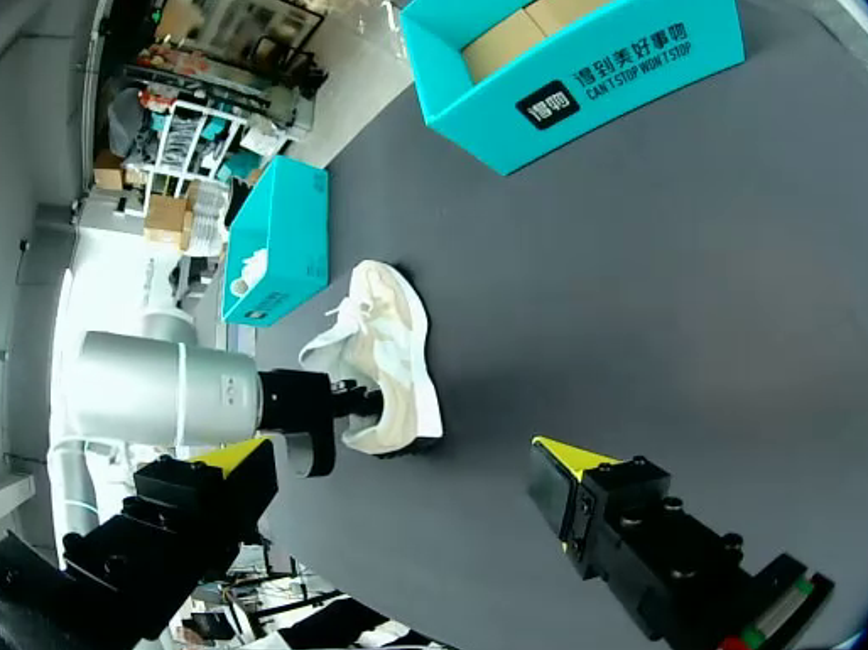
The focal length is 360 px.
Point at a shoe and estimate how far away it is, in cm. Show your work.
Pixel: (374, 345)
Edges: (344, 299), (415, 441)
Size in the image = sqrt((415 - 344)^2 + (441 - 299)^2) = 159 px
Physical size ≈ 21.1 cm
Depth = focal length * physical size / size in the image = 360 * 21.1 / 159 = 47.8 cm
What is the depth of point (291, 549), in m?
0.773
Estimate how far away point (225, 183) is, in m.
3.521
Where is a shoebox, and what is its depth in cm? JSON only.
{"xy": [281, 220], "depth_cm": 67.2}
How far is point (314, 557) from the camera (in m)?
0.672
